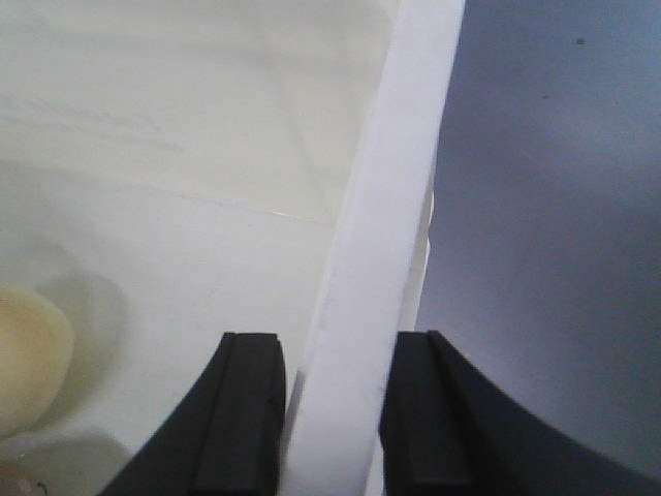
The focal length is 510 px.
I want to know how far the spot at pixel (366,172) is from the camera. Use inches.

~4 inches.

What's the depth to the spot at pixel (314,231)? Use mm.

~330 millimetres.

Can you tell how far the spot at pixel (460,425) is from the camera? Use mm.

~81 millimetres.

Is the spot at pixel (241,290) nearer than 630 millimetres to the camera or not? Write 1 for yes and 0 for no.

1

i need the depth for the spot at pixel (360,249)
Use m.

~0.10 metres.

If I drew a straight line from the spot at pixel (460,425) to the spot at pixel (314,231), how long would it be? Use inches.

~10 inches.

